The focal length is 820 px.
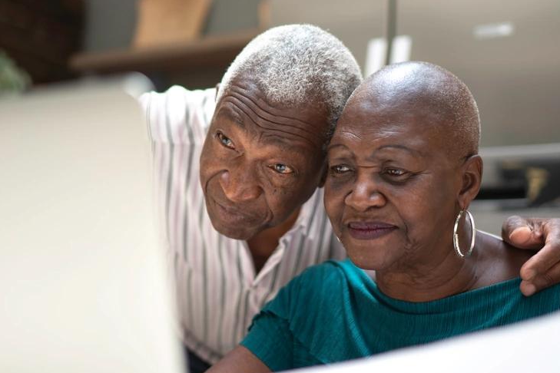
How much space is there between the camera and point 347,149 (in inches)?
40.6

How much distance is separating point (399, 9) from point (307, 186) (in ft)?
6.02

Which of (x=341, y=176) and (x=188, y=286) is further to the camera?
(x=188, y=286)

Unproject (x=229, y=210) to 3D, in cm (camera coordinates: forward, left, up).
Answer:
(128, 8, -4)

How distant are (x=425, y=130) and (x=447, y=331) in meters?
0.25

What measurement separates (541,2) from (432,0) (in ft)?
1.29

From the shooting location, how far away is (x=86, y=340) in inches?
19.6

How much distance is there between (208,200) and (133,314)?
33.3 inches

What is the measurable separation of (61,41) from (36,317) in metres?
4.13

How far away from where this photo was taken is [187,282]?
5.34 feet

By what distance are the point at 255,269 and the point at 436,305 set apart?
594mm

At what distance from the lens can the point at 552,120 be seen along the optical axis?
2.59 metres

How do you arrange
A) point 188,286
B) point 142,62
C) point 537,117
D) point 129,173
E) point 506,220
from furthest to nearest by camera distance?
point 142,62 → point 537,117 → point 188,286 → point 506,220 → point 129,173

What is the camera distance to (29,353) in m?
0.52

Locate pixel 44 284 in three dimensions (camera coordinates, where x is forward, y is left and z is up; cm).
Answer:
(51, 15, -6)

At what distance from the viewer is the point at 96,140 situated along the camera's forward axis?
0.48 meters

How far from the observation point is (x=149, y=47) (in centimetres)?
387

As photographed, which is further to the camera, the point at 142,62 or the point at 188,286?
the point at 142,62

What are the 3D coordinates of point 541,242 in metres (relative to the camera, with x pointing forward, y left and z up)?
(1.08, -0.34, -0.07)

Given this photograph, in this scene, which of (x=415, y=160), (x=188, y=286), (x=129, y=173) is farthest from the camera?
(x=188, y=286)

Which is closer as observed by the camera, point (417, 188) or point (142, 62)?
point (417, 188)

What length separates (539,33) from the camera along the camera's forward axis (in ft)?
8.71

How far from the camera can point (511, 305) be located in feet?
3.31
